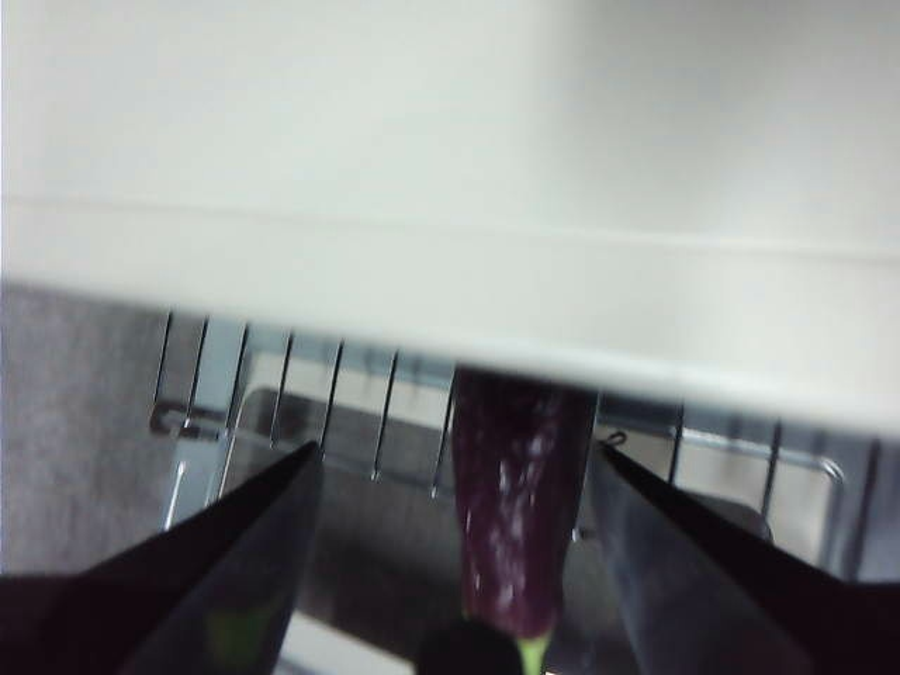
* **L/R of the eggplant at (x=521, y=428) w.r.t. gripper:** right
